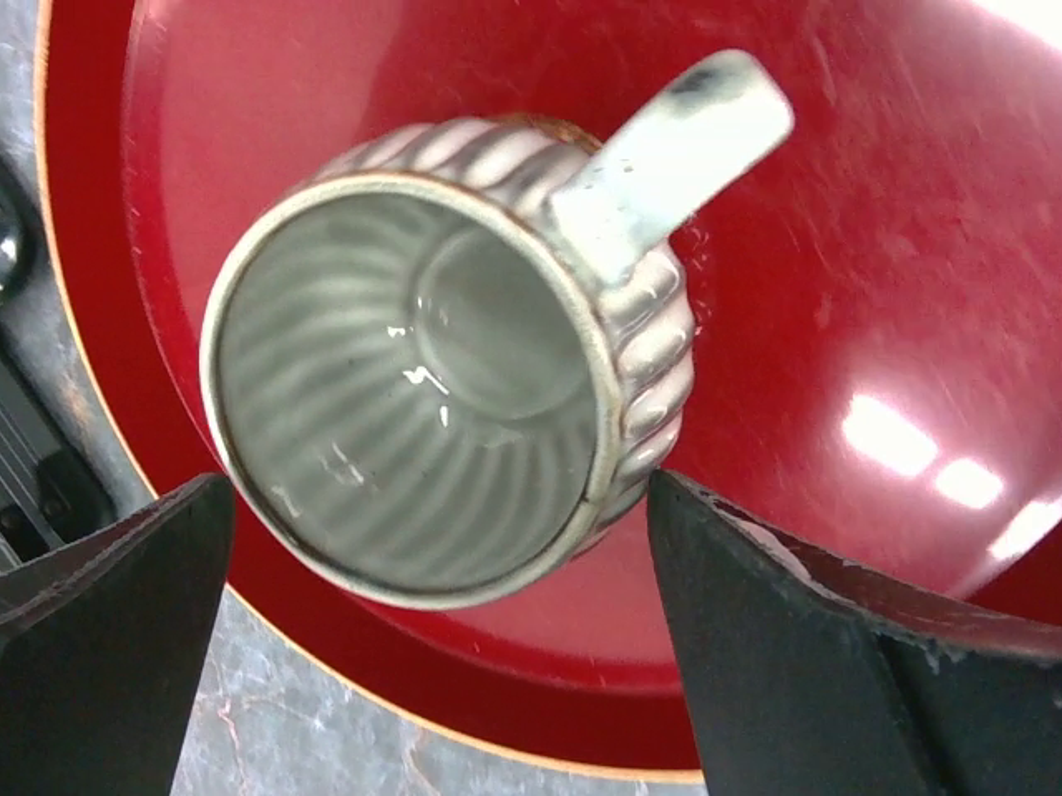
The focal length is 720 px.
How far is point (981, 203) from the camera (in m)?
0.150
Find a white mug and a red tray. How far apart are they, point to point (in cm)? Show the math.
White mug: at (447, 335), depth ~ 15.6 cm
Red tray: at (911, 261), depth ~ 15.8 cm
Gap in the image plane ~ 10.5 cm
Depth gap = 15.8 - 15.6 = 0.2 cm
Distance = sqrt(gap in the image plane**2 + depth gap**2) = sqrt(10.5**2 + 0.2**2) = 10.5 cm
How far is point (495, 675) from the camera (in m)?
0.241
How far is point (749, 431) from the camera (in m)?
0.185
